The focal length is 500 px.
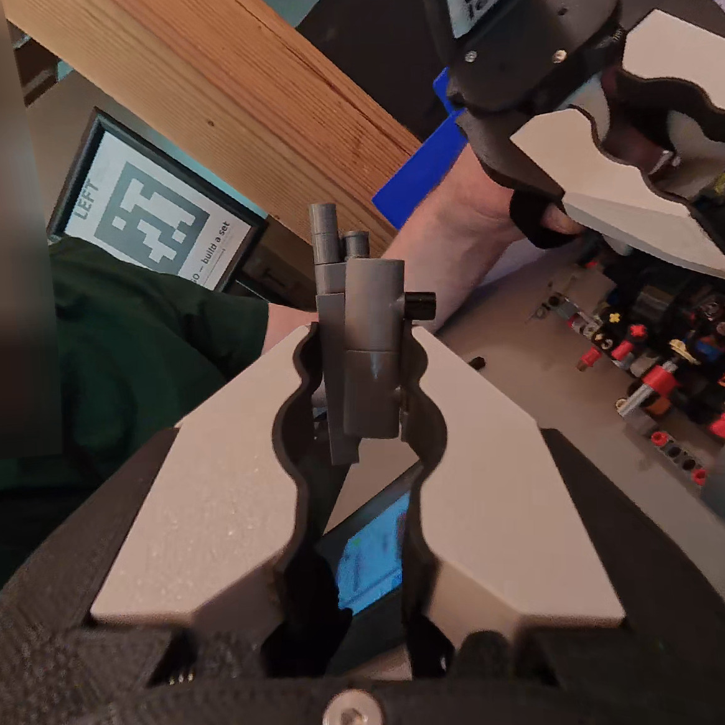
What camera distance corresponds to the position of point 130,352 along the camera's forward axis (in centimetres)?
39.8

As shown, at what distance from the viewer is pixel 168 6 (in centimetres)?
64.0

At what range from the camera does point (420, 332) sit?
126 millimetres

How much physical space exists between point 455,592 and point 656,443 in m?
0.16

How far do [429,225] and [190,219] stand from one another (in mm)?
657

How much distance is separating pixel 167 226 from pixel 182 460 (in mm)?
894

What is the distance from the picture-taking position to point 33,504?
32.8cm

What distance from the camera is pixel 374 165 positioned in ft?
2.44

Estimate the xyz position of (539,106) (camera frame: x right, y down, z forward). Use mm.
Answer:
(75, -109, 217)

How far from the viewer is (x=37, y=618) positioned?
0.200 feet

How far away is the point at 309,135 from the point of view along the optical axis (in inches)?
27.55

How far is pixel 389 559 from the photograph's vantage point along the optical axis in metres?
0.28

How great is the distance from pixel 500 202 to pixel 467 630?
23.4cm

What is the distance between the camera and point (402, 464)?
0.37 meters

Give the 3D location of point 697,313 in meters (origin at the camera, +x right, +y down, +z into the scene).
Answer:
(0.113, -0.016, 0.171)

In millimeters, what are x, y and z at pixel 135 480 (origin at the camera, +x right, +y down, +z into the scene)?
(-37, 19, 81)
